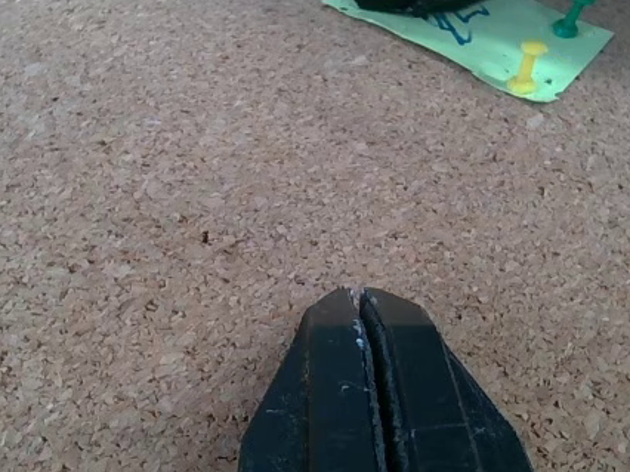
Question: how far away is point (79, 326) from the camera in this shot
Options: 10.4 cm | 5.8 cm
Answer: 10.4 cm

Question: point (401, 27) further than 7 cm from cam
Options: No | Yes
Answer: Yes

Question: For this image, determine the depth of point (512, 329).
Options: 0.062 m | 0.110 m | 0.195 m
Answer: 0.110 m

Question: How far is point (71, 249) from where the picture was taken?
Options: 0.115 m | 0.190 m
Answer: 0.115 m

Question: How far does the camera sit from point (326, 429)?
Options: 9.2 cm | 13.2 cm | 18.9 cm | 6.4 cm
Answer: 6.4 cm

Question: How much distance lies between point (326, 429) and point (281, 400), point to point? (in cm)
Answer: 1.0 cm.

